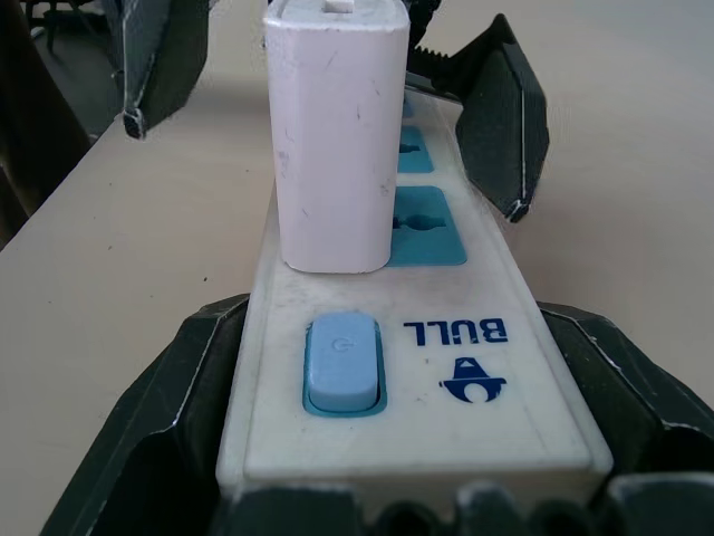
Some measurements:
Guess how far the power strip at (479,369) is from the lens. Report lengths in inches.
about 2.7 in
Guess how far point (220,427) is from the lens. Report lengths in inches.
about 2.7 in
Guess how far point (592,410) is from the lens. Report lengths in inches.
about 2.7 in
